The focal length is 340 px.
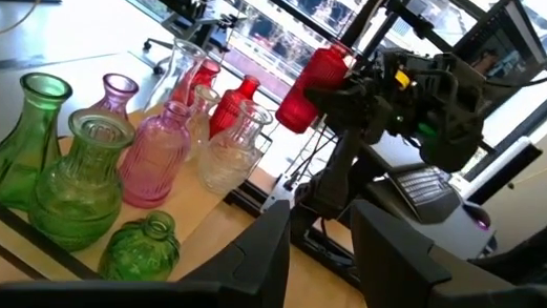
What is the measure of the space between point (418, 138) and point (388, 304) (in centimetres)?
40.6

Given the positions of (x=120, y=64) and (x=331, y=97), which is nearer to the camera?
(x=331, y=97)

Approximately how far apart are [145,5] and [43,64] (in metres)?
1.685

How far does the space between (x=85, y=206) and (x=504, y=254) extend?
68.3 centimetres

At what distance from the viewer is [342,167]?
658mm

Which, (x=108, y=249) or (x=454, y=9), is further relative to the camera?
(x=454, y=9)

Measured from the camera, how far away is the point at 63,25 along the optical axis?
264.7cm

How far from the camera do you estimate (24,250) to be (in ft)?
0.962

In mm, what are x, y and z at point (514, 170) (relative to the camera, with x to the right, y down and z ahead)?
(1686, 118, 2285)

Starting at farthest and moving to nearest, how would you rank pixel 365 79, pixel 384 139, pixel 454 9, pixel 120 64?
pixel 454 9, pixel 120 64, pixel 384 139, pixel 365 79

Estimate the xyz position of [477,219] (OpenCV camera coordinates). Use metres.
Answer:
(0.771, 0.247, 1.248)

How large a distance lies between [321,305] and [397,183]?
52.1 centimetres

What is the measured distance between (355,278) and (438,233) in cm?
41.1

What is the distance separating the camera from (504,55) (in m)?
0.902

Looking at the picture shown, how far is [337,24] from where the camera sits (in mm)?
3266

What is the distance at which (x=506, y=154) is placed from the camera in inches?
92.18

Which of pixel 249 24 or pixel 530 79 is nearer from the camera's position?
pixel 530 79

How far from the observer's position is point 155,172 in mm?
382

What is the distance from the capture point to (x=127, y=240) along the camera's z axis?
30.1 centimetres

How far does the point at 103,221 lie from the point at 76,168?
5.5cm

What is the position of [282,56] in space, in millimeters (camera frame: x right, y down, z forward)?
(98, -998, 3474)

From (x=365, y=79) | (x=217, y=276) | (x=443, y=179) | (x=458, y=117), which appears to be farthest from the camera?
(x=443, y=179)

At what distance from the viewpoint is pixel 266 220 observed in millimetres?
87
